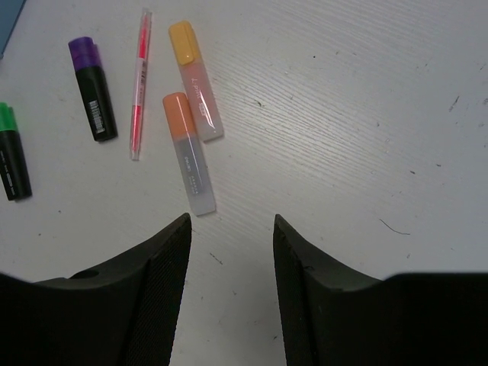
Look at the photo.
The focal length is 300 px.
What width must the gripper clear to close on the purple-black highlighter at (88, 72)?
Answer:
1.0 inches
